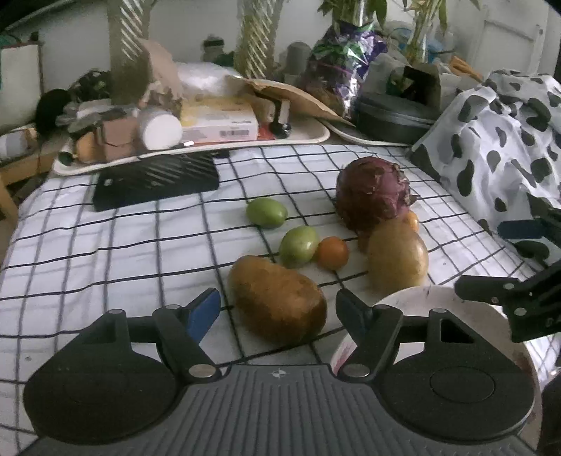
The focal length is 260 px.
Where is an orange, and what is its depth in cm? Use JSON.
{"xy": [332, 254], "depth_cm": 20.4}
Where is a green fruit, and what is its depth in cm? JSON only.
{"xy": [298, 244], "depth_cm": 20.1}
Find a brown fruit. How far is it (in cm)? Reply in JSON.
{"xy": [279, 303], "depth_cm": 14.7}
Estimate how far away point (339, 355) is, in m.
0.13
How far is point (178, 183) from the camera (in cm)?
26.1
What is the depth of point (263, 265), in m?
0.17
